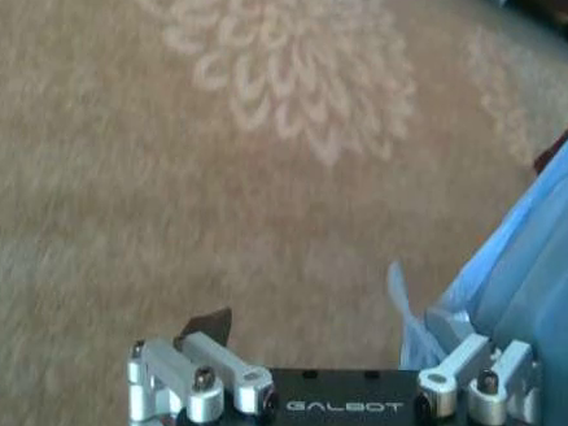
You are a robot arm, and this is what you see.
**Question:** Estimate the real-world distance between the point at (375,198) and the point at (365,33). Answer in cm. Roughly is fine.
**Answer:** 26 cm or so.

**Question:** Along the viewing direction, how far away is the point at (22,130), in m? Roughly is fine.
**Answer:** It's roughly 0.34 m from the lens.

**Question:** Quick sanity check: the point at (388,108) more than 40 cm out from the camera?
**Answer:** Yes.

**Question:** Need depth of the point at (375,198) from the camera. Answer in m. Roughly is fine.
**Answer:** 0.49 m from the camera.

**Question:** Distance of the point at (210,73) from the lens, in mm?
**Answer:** About 461 mm from the camera.

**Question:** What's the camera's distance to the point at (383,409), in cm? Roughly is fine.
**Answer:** The camera is 13 cm from the point at (383,409).

